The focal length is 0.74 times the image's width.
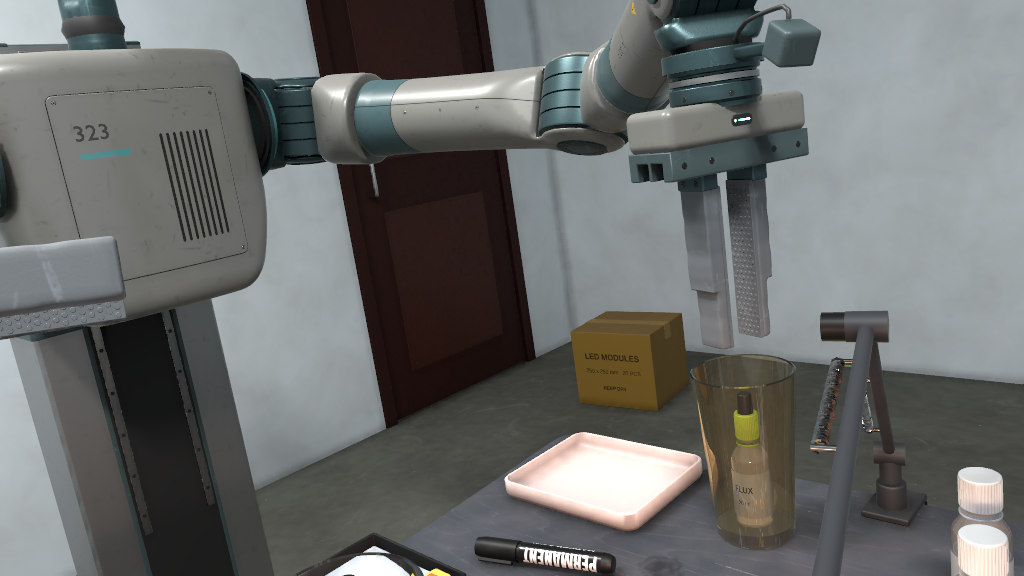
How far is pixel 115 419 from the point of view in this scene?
3.351 ft

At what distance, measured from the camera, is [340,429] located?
2914mm

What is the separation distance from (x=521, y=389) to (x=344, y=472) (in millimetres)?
897

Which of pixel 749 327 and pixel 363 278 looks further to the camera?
pixel 363 278

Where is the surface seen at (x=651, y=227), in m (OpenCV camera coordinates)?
(0.634, -0.275, 3.461)

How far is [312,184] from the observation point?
9.156 ft

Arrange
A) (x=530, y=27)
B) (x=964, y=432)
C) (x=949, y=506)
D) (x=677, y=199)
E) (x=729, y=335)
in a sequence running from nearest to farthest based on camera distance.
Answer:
(x=729, y=335) < (x=949, y=506) < (x=964, y=432) < (x=677, y=199) < (x=530, y=27)

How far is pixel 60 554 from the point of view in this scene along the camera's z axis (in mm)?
2222

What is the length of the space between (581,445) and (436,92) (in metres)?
0.446

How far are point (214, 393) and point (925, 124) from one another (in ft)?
8.154

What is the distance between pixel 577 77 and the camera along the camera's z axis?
81.2cm

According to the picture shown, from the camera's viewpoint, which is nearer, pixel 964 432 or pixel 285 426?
pixel 964 432

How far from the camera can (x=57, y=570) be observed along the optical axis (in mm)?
2218

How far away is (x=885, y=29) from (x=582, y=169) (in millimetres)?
1430

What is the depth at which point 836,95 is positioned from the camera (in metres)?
2.785

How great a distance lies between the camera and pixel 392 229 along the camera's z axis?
3062mm

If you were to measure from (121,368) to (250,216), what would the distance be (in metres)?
0.288

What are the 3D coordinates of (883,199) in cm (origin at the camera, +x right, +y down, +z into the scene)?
(134.7, -32.1, 276.3)

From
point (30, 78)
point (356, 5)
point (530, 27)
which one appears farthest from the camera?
point (530, 27)

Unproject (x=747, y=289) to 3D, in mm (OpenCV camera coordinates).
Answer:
(178, 1, 576)

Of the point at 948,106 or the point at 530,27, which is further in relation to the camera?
the point at 530,27

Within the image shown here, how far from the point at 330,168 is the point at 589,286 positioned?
4.885 ft

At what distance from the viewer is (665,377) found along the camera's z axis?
113.56 inches
